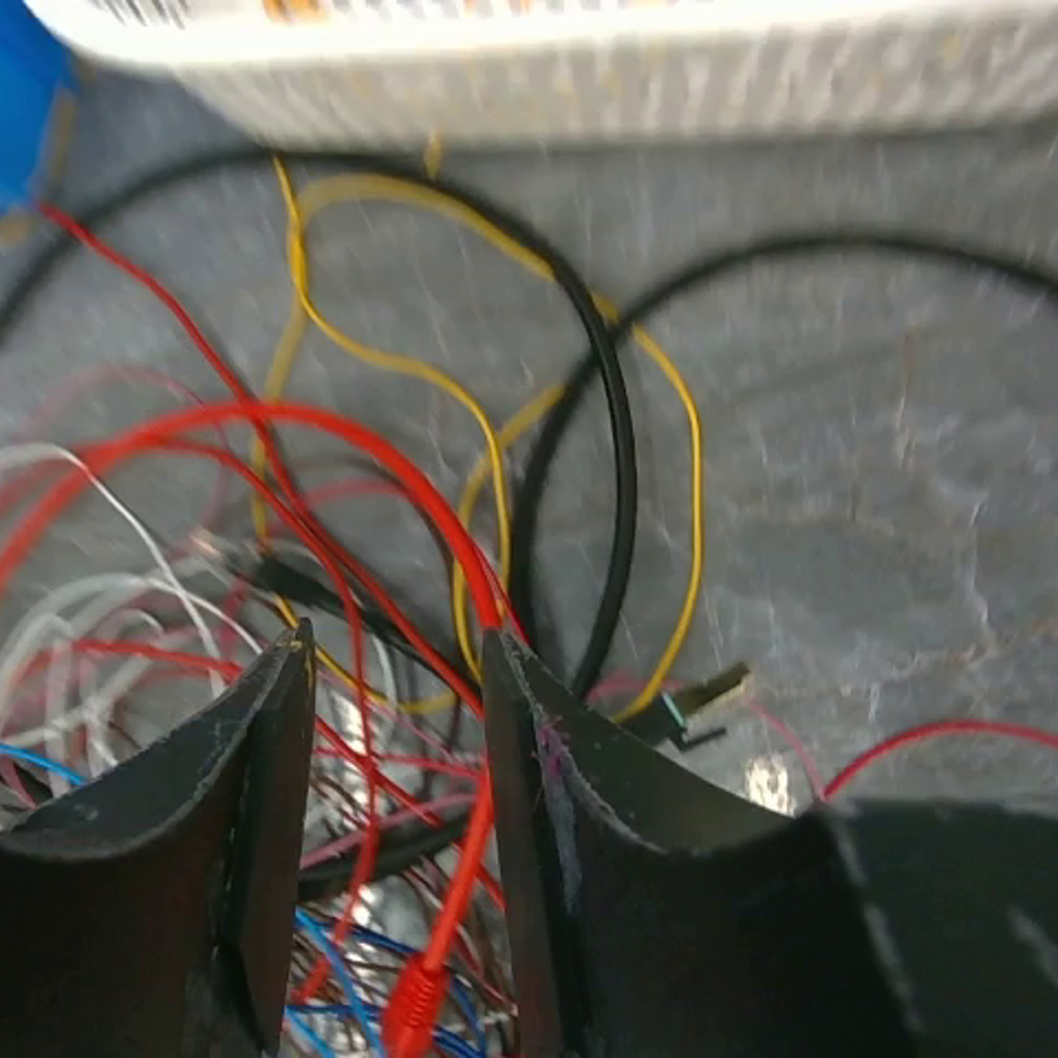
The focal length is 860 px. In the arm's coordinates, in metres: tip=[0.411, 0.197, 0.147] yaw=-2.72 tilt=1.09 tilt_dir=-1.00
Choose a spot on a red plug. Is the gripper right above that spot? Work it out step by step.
Red plug: pixel (411, 1012)
Going straight down, the gripper lands at: (516, 677)
Error right in the image ≈ -0.026 m
Error up in the image ≈ -0.089 m
Image right, in the arm's axes = (cos(yaw), sin(yaw)) = (cos(-2.72), sin(-2.72)) = (-0.912, -0.409)
Image up, in the arm's axes = (-sin(yaw), cos(yaw)) = (0.409, -0.912)
Move = error right * image right + error up * image up = -0.026 * (-0.912, -0.409) + (-0.089) * (0.409, -0.912) = (-0.013, 0.092) m
Goal = tip + move = (0.411, 0.197) + (-0.013, 0.092) = (0.398, 0.289) m
Distance to move = sqrt((-0.013)^2 + 0.092^2) = 0.093 m
Lined up (within 0.02 m)? 0.093 >= 0.02, so no
